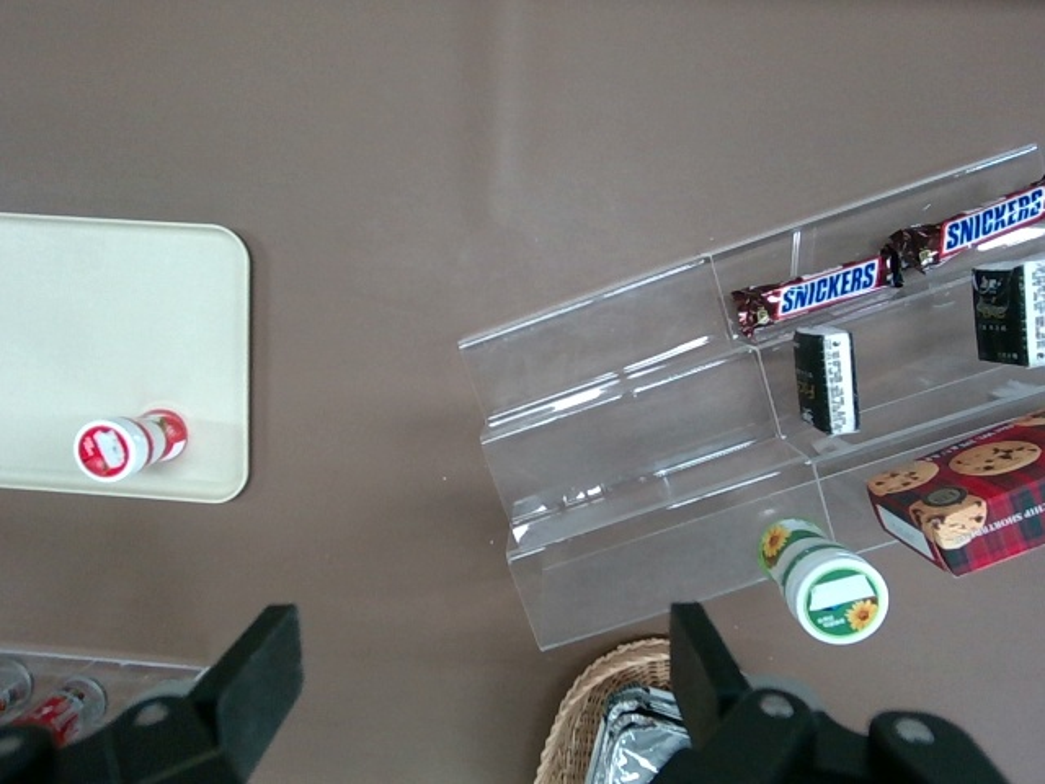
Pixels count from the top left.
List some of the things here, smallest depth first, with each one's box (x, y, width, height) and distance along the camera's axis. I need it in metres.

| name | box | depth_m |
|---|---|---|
| white sunflower container | [759, 519, 129, 126] | 0.341 |
| small black box | [794, 327, 65, 107] | 0.448 |
| chocolate candy bar | [732, 256, 171, 80] | 0.501 |
| red and white bottle | [73, 410, 115, 72] | 0.518 |
| silver foil package | [586, 686, 105, 98] | 0.551 |
| clear plastic organizer tray | [459, 145, 586, 503] | 0.582 |
| wicker basket | [536, 637, 133, 147] | 0.591 |

